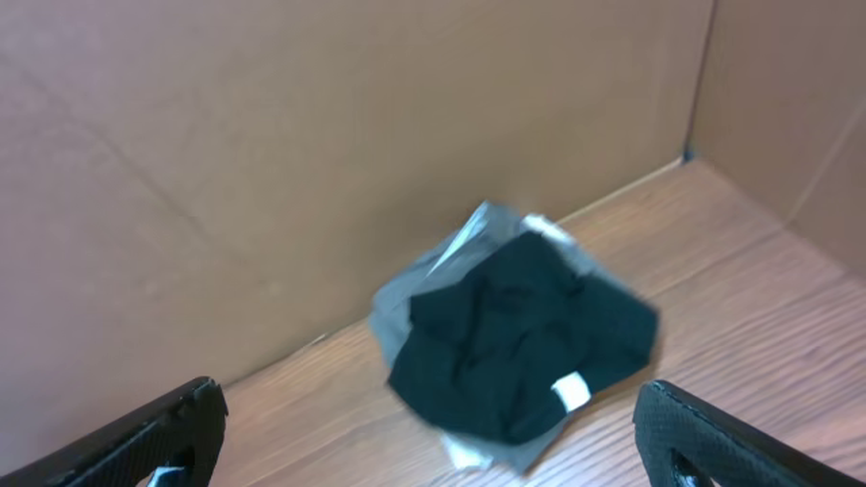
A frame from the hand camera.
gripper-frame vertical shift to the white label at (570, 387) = 27.7 cm down.
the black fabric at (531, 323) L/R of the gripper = Right.
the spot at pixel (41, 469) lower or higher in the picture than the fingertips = Lower.
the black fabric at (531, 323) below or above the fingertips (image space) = Above.
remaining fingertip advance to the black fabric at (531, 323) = 35.8 cm.
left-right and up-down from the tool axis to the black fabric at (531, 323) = 11.7 cm right, 23.1 cm down.
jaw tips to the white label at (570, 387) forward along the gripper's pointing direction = 30.3 cm.
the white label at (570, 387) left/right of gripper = Right.
